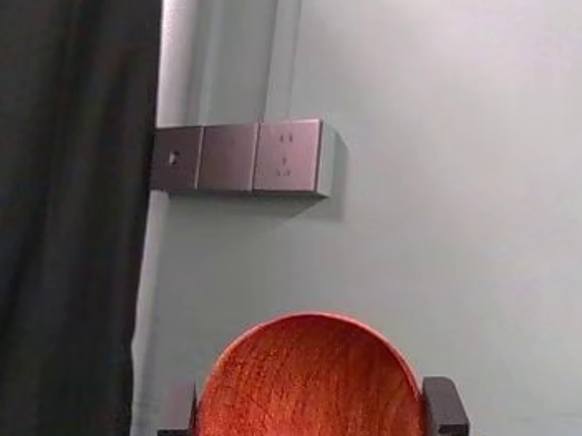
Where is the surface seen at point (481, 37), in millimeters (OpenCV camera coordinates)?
(208, -198, 706)

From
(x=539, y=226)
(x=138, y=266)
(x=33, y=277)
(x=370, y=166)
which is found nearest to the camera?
(x=539, y=226)

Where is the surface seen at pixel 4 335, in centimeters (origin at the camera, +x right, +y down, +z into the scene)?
(-35.4, 14.5, 80.3)

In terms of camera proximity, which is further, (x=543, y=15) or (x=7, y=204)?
(x=7, y=204)

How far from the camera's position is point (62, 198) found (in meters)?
0.837

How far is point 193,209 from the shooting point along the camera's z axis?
0.883 m

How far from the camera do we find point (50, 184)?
0.828 meters

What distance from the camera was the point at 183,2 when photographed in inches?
36.08

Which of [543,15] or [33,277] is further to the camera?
[33,277]

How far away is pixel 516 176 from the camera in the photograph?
67.4cm

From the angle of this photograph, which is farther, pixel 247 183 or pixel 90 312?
pixel 90 312

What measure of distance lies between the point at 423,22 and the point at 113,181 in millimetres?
445

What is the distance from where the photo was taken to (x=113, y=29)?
0.870m

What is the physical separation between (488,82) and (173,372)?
53.5 cm

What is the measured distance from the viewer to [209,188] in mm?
825

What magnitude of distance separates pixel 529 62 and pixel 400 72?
142 millimetres

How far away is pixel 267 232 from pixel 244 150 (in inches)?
4.24

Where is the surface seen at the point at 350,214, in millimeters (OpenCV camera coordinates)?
(68, -5, 764)

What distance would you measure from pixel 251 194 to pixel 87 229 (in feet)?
0.740

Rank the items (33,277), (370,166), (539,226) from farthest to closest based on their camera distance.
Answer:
(33,277) → (370,166) → (539,226)

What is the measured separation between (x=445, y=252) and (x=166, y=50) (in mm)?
484

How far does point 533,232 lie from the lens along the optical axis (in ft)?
2.167

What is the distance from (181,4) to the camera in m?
0.916
